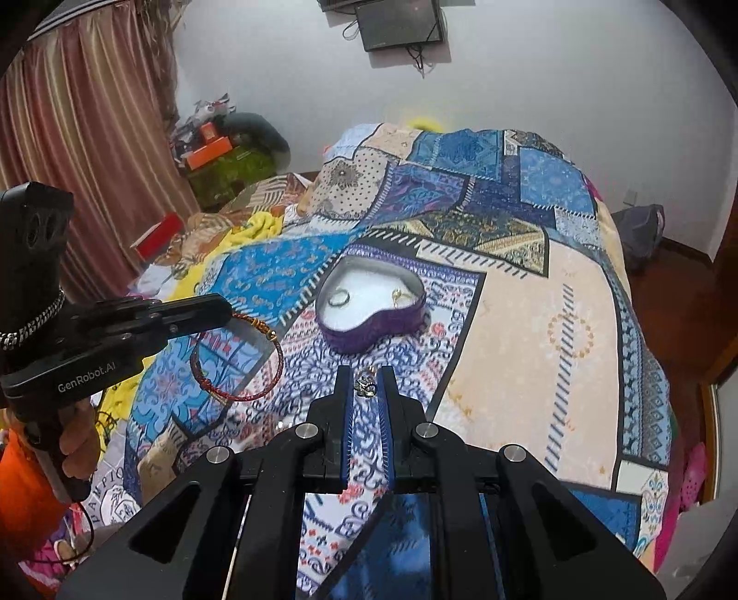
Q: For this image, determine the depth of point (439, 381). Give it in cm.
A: The estimated depth of point (439, 381) from the camera is 21.3 cm.
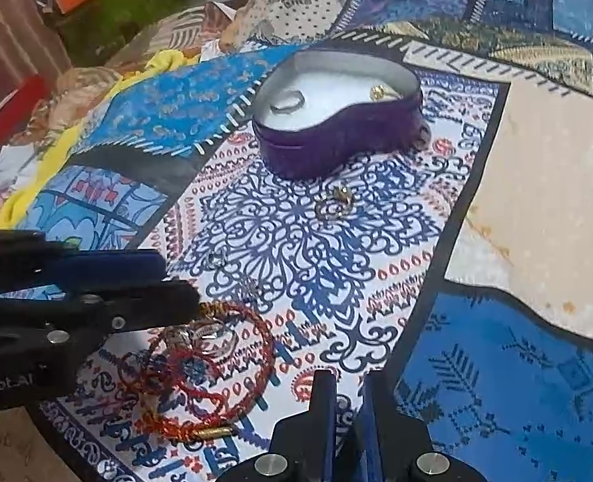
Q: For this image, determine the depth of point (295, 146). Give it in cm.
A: The estimated depth of point (295, 146) from the camera is 21.4 cm.
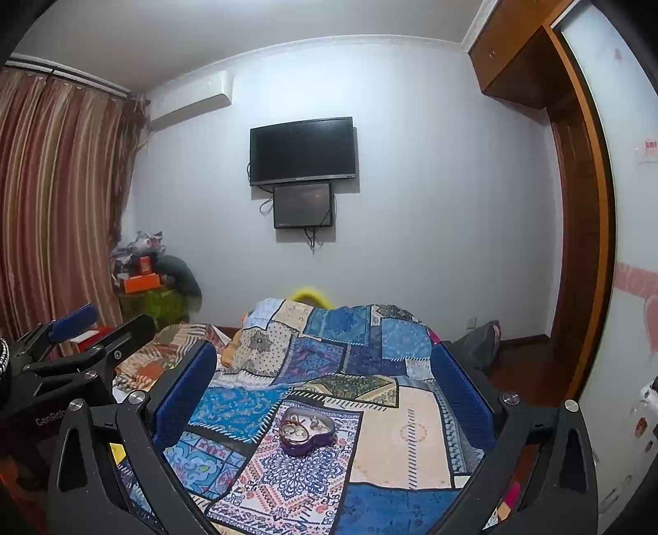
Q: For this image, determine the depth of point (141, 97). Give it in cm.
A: The estimated depth of point (141, 97) from the camera is 159.4 cm.
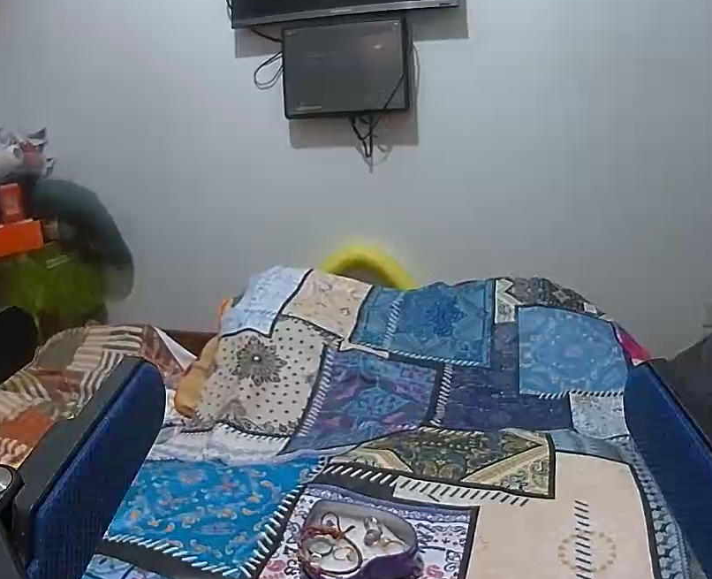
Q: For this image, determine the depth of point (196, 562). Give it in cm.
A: The estimated depth of point (196, 562) from the camera is 42.8 cm.
